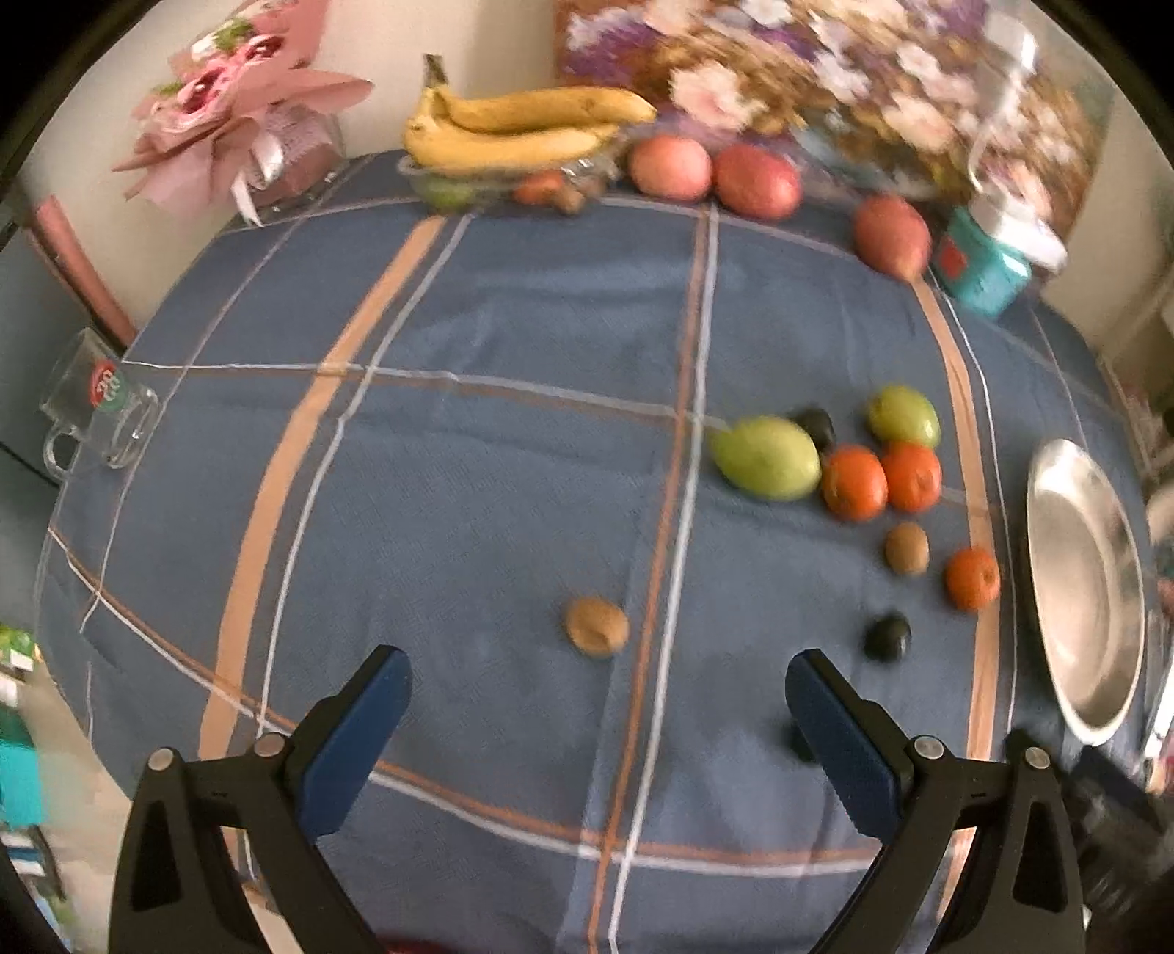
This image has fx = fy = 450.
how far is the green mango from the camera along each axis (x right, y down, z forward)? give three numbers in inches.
3.1, -1.0, 7.7
